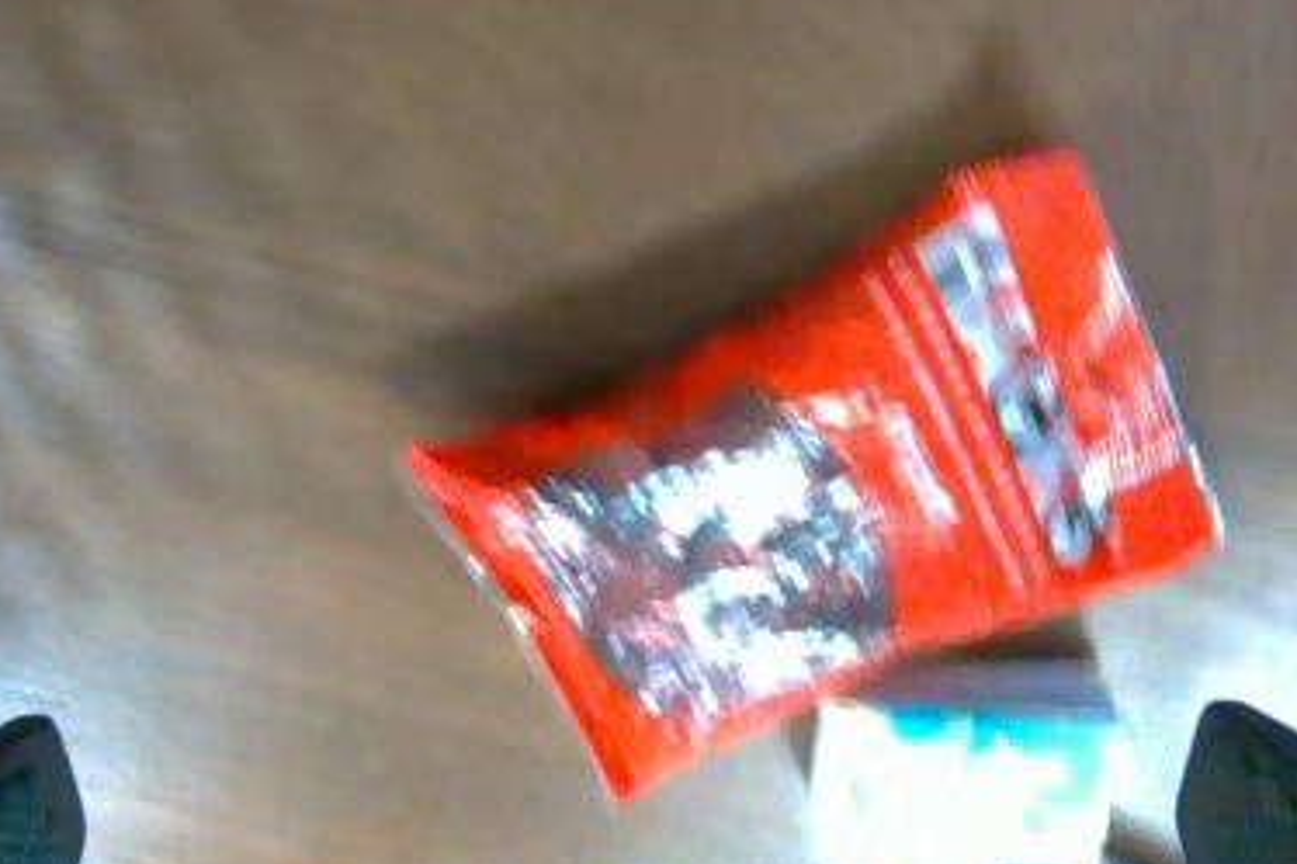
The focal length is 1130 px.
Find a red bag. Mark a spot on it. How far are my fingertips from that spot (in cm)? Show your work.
Where the fingertips would meet: pixel (629, 773), depth ≈ 9.5 cm
Red bag: pixel (892, 473), depth ≈ 25.9 cm
Forward = object depth - fingertip depth = 25.9 - 9.5 = 16.4 cm
Right of the fingertips ≈ 5.9 cm
Down from the fingertips ≈ -1.1 cm
Distance = sqrt(forward^2 + right^2 + down^2) = sqrt(16.4^2 + 5.9^2 + (-1.1)^2) = 17.5 cm
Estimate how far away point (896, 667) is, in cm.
30.8
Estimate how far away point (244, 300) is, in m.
0.282
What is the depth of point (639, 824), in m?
0.336
